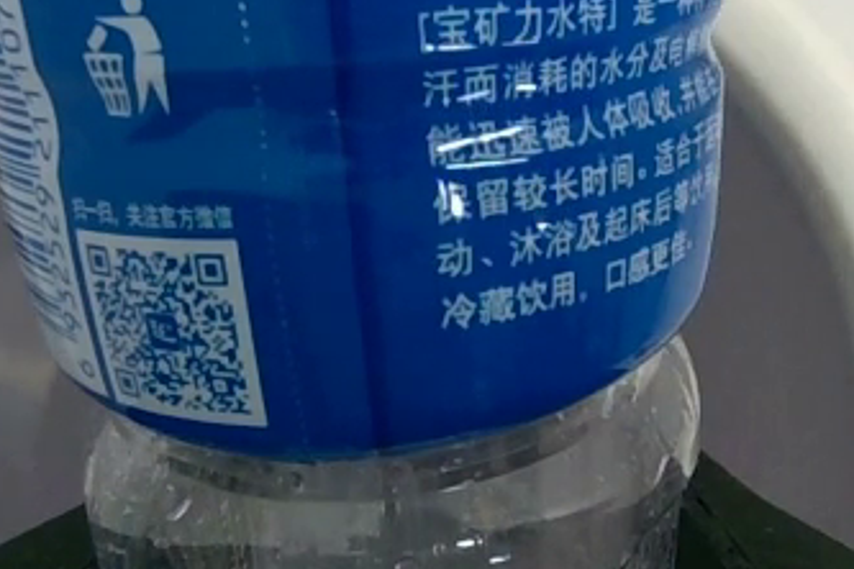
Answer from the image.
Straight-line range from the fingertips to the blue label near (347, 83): 0.087 m.
